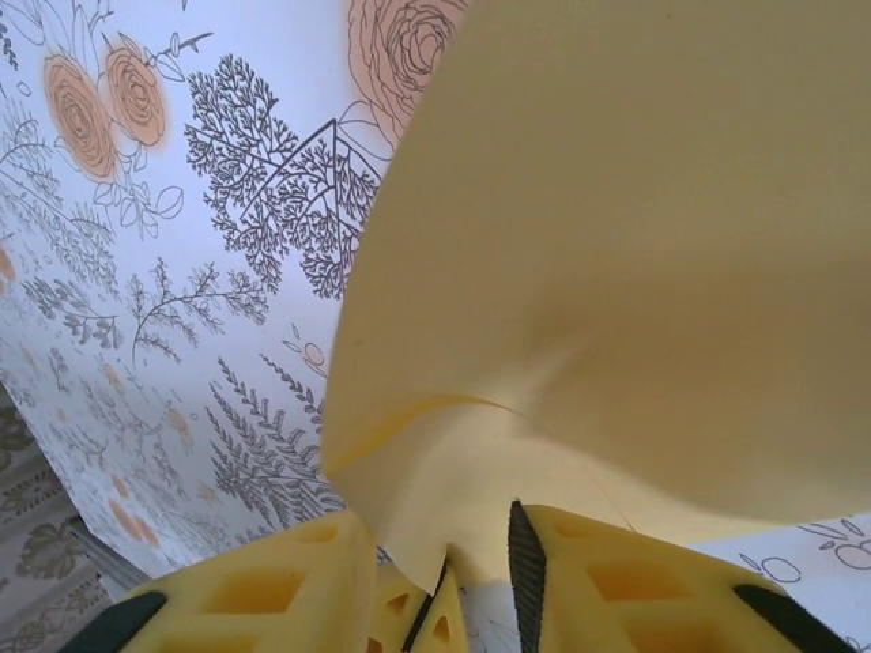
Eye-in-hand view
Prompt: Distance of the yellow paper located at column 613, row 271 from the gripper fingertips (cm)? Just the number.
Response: 5.3

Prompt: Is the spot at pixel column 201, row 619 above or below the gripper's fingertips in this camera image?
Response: below

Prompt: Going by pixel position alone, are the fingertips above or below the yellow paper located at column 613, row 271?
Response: below

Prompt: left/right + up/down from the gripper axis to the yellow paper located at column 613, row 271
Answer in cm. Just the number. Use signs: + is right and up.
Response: (2.8, 4.2)

